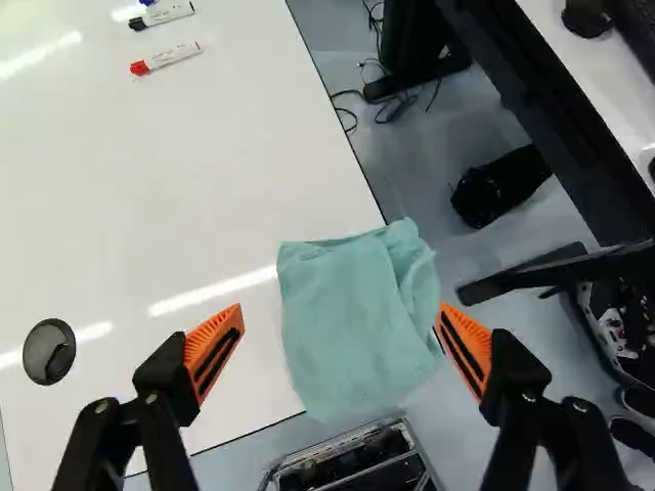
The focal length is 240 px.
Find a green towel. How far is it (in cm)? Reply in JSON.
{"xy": [360, 296], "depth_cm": 26.2}
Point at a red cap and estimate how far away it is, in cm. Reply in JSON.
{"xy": [139, 69], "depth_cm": 39.7}
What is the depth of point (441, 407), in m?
0.964
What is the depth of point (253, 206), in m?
0.354
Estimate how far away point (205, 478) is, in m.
0.940
